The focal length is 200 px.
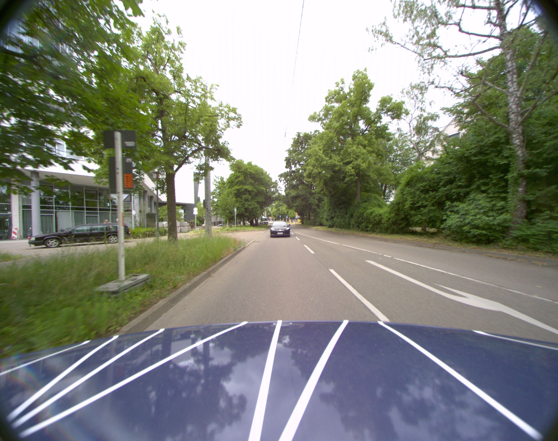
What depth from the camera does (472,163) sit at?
8.12 metres

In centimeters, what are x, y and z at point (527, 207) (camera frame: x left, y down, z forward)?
(-967, -61, 764)

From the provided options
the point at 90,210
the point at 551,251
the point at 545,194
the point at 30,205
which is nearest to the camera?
the point at 551,251

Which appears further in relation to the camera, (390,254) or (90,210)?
(90,210)

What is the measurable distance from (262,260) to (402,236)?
1062 centimetres

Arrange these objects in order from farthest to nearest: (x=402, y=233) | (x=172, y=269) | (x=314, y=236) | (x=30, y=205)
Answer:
(x=30, y=205) → (x=314, y=236) → (x=402, y=233) → (x=172, y=269)

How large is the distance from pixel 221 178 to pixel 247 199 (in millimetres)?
11499

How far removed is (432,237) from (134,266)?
14772 mm

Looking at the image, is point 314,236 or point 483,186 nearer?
point 483,186

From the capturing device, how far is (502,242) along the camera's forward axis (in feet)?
24.0

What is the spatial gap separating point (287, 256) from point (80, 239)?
13.8 m

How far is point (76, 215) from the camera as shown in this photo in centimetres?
2357

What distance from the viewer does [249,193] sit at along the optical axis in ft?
107

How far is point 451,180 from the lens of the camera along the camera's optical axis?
9.68 meters

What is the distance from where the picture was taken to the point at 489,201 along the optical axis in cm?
786

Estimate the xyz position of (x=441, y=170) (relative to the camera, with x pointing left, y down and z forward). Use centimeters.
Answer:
(-804, -262, 978)

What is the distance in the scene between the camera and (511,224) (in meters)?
7.09

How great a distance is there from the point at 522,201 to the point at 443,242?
351 cm

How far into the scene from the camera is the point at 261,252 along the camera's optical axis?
10373 millimetres

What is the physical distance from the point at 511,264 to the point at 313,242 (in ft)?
30.1

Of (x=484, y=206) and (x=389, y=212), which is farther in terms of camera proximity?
(x=389, y=212)

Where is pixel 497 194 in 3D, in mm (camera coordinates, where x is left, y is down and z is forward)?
(-8416, -1074, 7586)

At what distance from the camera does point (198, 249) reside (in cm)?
696
